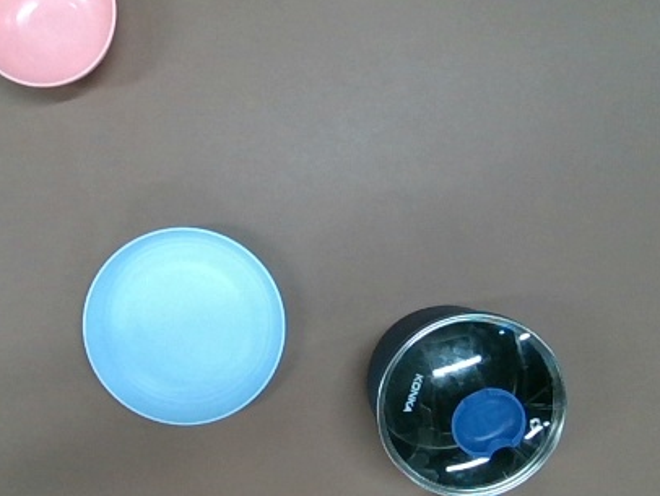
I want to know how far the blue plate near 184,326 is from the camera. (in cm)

I'd estimate 62.2 cm.

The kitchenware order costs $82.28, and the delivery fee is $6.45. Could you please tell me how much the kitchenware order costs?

The kitchenware order costs $82.28.

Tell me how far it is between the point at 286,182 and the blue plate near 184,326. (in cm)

Roughly 17.6 cm.

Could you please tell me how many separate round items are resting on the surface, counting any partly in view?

There are three round items on the surface.

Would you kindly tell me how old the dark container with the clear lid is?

Sorry, the photo can't show its age.

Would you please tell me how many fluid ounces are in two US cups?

16 US fluid ounces.

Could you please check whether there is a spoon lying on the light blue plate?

No, there is no spoon on the light blue plate.

